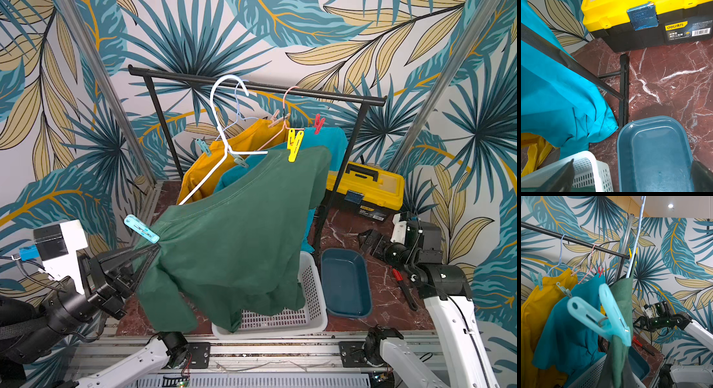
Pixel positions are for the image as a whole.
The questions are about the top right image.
> From the tips of the fingers, how far is it to the blue tray @ (658, 151)? Answer in centimeters. No need to be exact.
24
